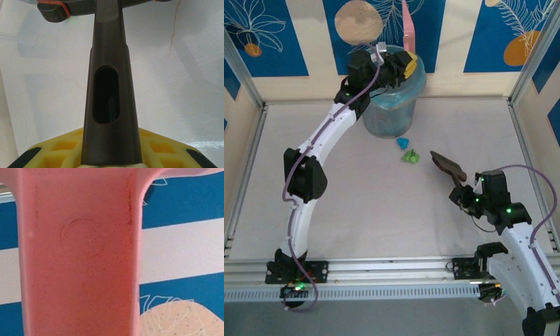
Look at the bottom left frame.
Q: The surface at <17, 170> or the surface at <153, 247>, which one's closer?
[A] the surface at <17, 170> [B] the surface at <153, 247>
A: A
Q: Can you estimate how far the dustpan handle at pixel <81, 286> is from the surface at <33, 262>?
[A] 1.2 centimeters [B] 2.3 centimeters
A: A
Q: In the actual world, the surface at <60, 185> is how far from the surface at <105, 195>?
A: 1.1 centimeters
